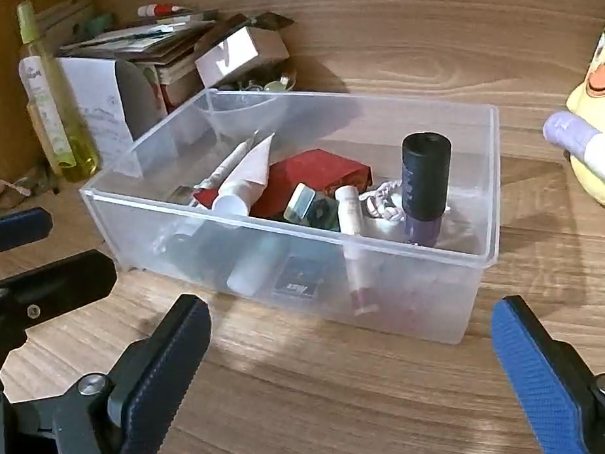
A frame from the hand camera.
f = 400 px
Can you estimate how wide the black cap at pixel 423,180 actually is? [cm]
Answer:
I'd say 2.5 cm.
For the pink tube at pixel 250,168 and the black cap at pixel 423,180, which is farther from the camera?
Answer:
Looks like the pink tube.
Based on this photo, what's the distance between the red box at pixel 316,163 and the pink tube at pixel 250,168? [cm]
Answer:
5.4 cm
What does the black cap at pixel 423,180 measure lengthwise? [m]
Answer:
0.049 m or so.
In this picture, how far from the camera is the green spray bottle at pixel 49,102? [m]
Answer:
The green spray bottle at pixel 49,102 sits about 0.337 m away.
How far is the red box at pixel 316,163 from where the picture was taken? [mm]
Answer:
Depth: 310 mm.
